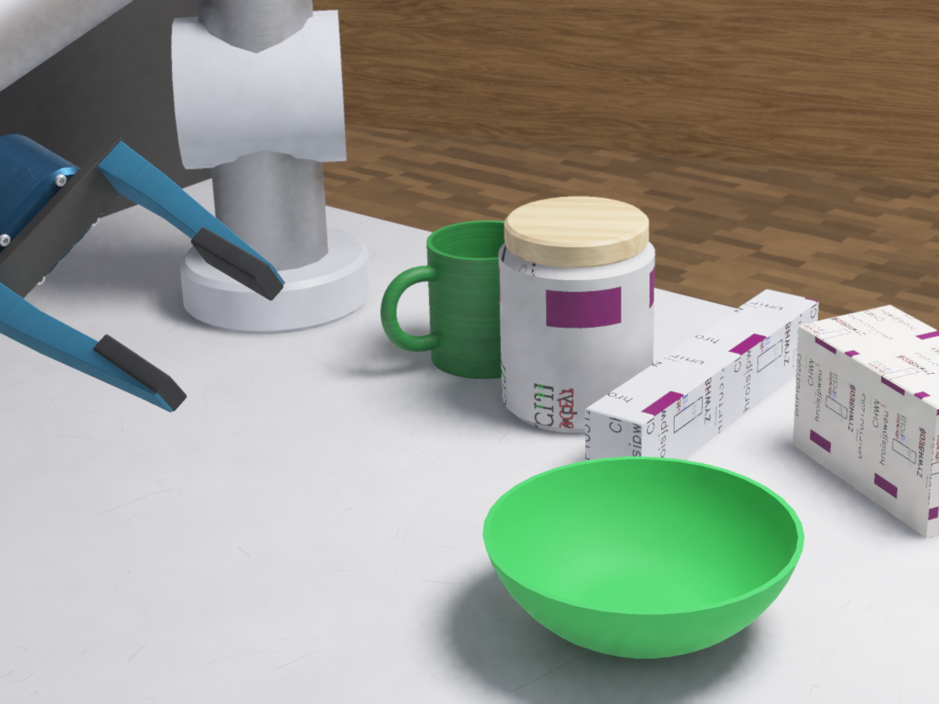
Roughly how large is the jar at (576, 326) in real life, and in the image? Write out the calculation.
True span ≈ 13.9 cm
Edges: (576, 196), (576, 432)
Span in the image = 432 - 196 = 236 px
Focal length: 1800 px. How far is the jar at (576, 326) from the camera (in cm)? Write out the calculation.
Depth = focal length * true span / span in the image = 1800 * 13.9 / 236 = 106.0 cm
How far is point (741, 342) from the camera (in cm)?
104.6
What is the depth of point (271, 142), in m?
1.152
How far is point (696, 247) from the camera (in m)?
3.163
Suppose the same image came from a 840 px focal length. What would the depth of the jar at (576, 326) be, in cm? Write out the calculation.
Depth = focal length * true span / span in the image = 840 * 13.9 / 236 = 49.5 cm
